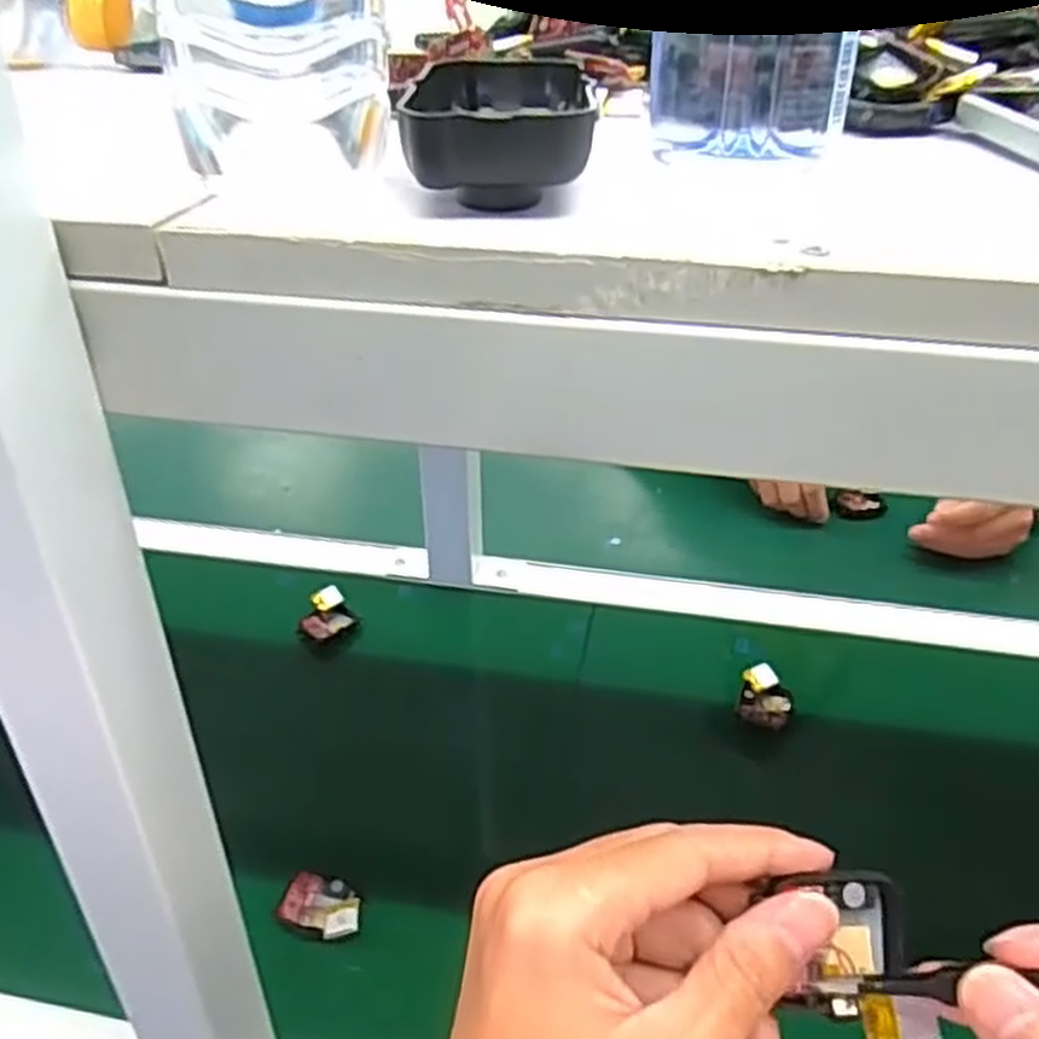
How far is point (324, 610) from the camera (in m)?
0.76
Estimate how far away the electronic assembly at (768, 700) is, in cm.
67.5
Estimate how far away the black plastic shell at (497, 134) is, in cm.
28.4
